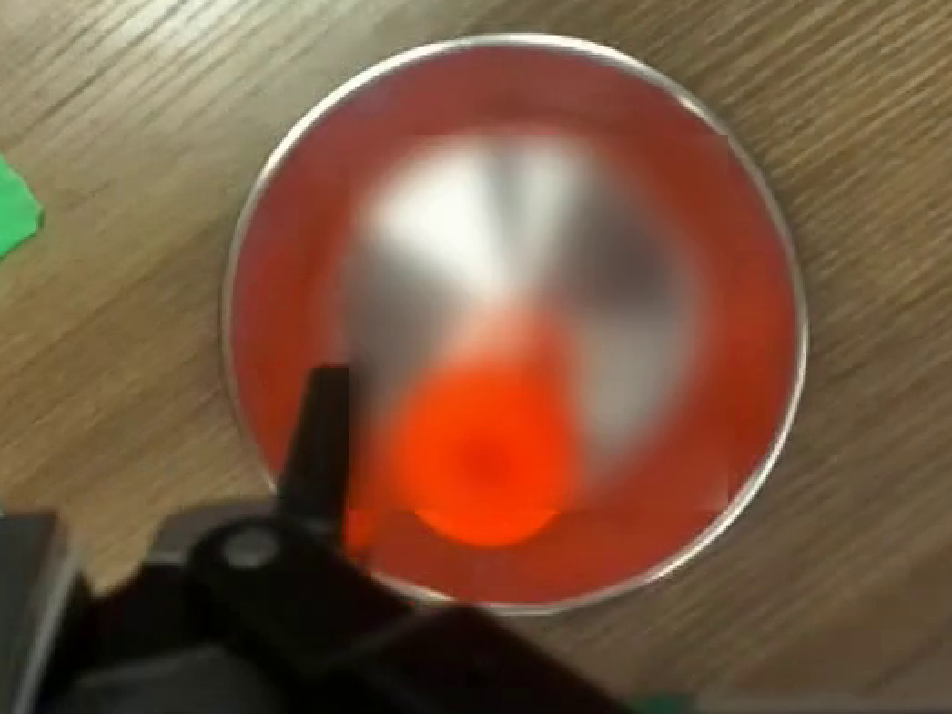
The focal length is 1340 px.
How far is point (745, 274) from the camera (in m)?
0.320
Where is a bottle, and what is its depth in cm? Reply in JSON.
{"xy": [485, 454], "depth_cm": 33.8}
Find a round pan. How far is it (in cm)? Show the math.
Position in the image: (736, 214)
Opposite edges: (306, 116), (730, 523)
Apparent size = sqrt((730 - 306)^2 + (523 - 116)^2) = 588 px
Physical size: about 14.0 cm
Distance = focal length * physical size / apparent size = 1340 * 14.0 / 588 = 31.9 cm
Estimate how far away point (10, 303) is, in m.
0.347
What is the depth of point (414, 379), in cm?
33.9
